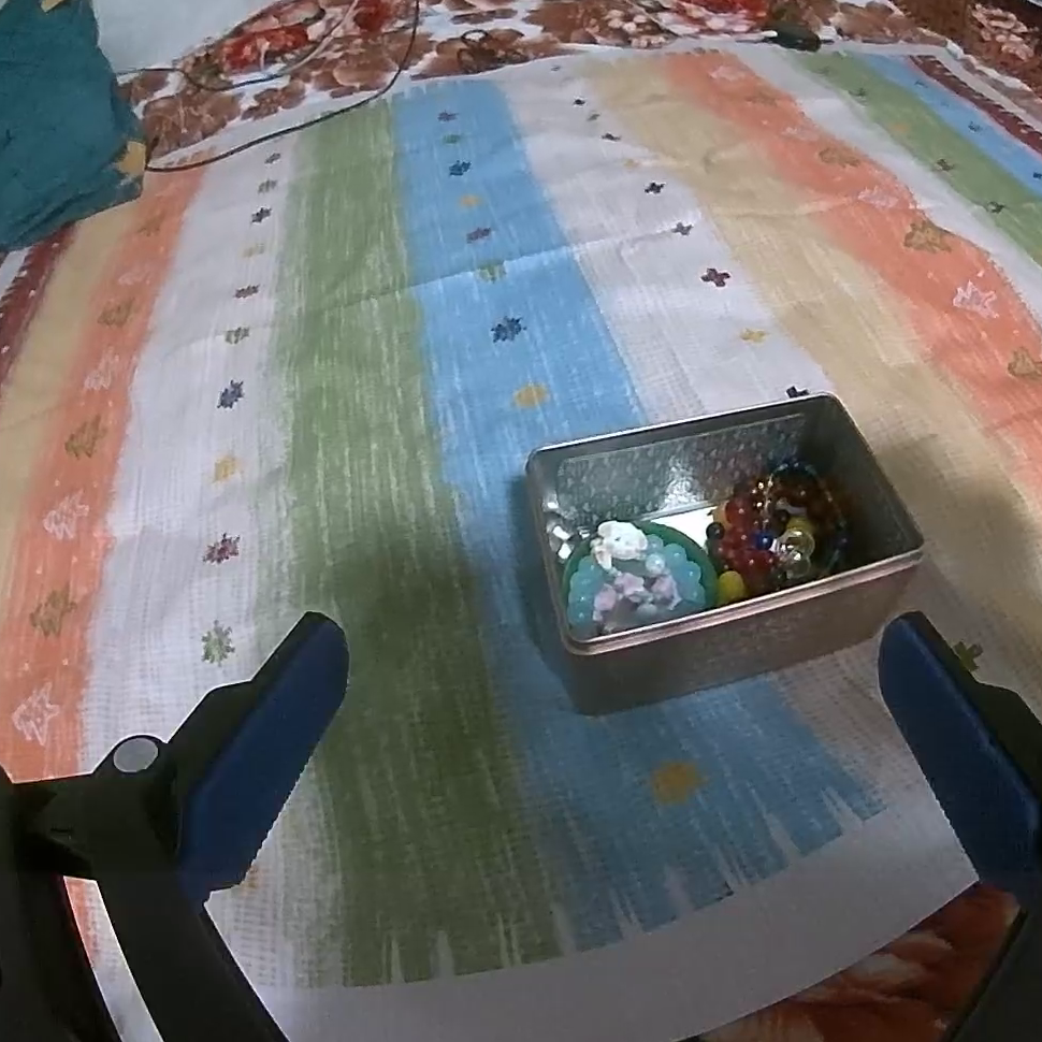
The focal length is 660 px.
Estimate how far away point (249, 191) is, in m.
0.533
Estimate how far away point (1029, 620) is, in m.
0.257
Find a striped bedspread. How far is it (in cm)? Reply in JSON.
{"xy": [275, 386], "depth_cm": 37.1}
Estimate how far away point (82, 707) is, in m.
0.229
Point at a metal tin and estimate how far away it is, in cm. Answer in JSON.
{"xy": [668, 473], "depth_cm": 29.5}
